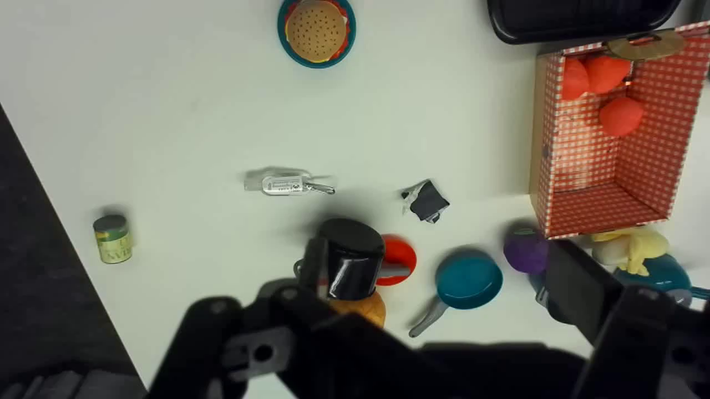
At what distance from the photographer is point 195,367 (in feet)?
0.287

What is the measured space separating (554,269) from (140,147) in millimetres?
581

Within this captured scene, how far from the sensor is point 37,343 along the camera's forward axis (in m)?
1.704

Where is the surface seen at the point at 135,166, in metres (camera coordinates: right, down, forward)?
(-0.321, -0.050, 0.593)

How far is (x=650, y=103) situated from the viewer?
0.566 meters

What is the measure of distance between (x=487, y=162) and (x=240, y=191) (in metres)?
0.384

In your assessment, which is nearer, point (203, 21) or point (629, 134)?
point (203, 21)

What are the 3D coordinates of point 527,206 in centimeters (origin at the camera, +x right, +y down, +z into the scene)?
(28.5, 0.9, 67.8)

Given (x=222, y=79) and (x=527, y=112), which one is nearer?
(x=222, y=79)

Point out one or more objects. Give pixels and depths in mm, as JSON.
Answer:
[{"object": "clip", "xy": [321, 188], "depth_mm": 630}, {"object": "dark packet", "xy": [428, 201], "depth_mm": 651}, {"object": "green-labelled can", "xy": [113, 239], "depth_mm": 593}]

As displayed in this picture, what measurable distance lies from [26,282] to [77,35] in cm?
148.5

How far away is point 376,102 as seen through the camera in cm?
57.2

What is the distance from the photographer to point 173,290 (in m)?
0.711

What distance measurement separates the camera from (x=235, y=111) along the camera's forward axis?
0.564 metres

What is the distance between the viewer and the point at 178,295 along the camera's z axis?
0.717 meters

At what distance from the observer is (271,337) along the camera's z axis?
0.113m

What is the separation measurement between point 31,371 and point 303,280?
228.3 cm

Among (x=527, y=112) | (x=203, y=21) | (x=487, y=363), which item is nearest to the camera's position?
(x=487, y=363)
